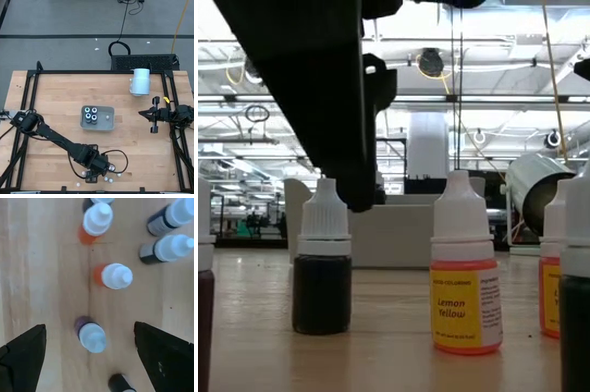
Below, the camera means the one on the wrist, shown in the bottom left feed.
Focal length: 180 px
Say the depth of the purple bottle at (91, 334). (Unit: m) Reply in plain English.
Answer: Roughly 0.115 m.
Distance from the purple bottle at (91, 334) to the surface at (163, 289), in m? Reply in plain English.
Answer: Roughly 0.087 m.
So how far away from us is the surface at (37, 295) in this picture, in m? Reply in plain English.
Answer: That's 0.139 m.
